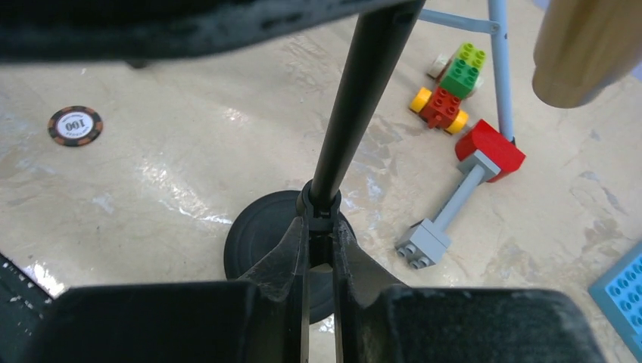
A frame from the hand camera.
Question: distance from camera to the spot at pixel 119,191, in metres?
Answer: Approximately 0.273m.

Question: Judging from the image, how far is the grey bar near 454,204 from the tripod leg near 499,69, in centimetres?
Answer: Approximately 13.7cm.

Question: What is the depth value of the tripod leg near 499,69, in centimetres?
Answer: Approximately 31.4cm.

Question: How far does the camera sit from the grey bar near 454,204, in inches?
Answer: Approximately 12.6in.

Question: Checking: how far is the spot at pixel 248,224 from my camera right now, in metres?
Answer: Approximately 0.275m.

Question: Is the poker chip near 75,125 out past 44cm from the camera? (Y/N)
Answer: N.

